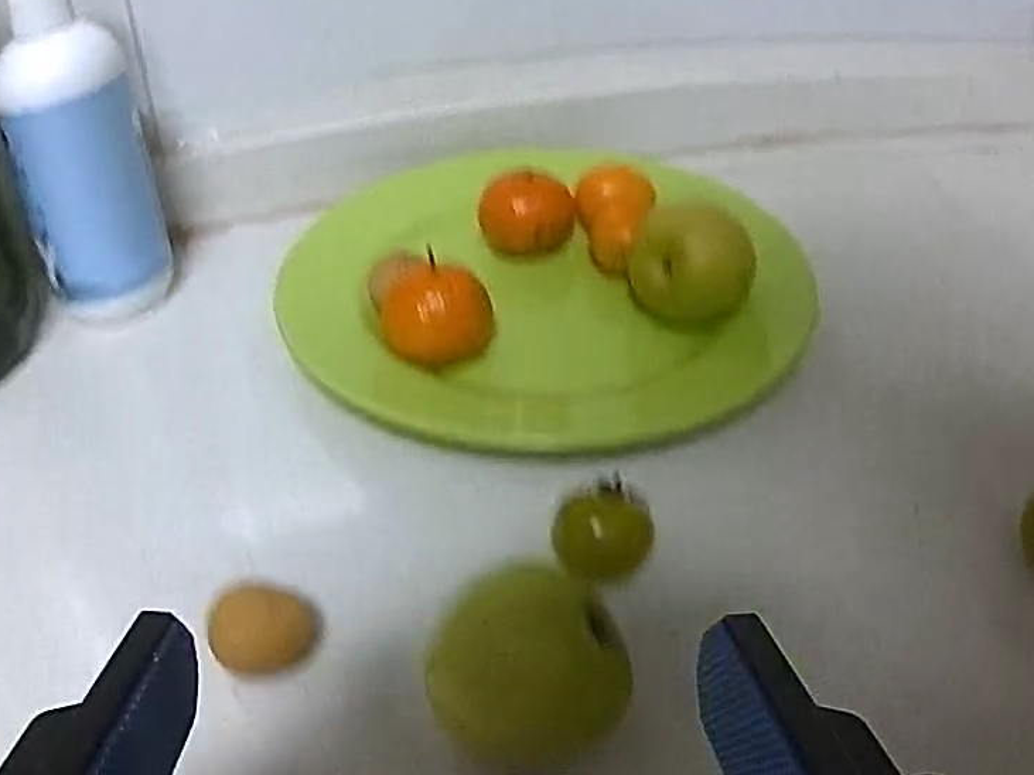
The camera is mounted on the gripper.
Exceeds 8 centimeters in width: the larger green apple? nope
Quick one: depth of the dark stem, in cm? 24.3
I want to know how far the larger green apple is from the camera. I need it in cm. 18.2
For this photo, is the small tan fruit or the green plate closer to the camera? small tan fruit
